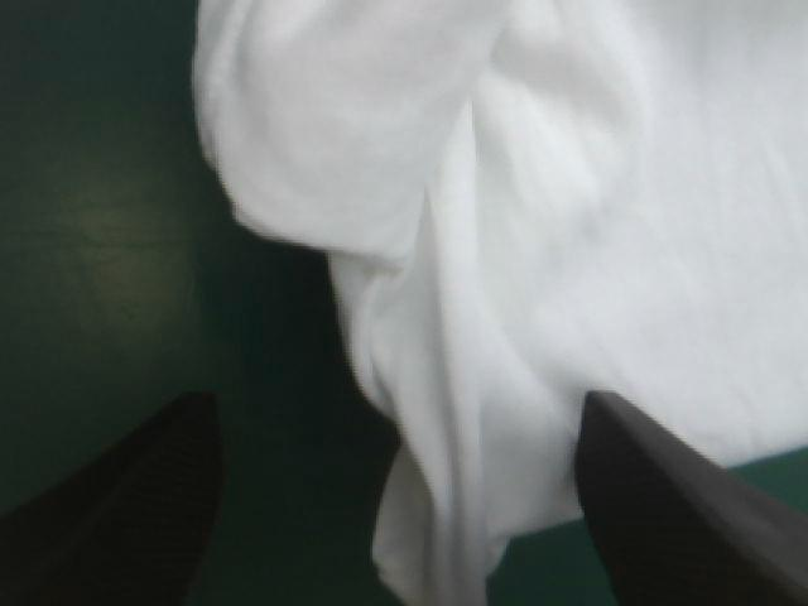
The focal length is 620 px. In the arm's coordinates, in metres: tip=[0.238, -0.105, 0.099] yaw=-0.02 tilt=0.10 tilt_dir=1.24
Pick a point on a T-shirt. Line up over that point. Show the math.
T-shirt: pixel (551, 192)
Going straight down, the gripper lands at: (407, 435)
Gap right in the image ≈ 0.026 m
Gap up in the image ≈ 0.046 m
Image right, in the arm's axes = (cos(yaw), sin(yaw)) = (cos(-0.02), sin(-0.02)) = (1.000, -0.020)
Image up, in the arm's axes = (-sin(yaw), cos(yaw)) = (0.020, 1.000)
Move = gap right × image right + gap up × image up = 0.026 × (1.000, -0.020) + 0.046 × (0.020, 1.000) = (0.027, 0.045) m
Target = tip + move = (0.238, -0.105) + (0.027, 0.045) = (0.265, -0.060) m
Distance to move = √(0.027² + 0.045²) = 0.052 m
Lined up before the move (within 0.02 m)? 0.052 ≥ 0.02, so no
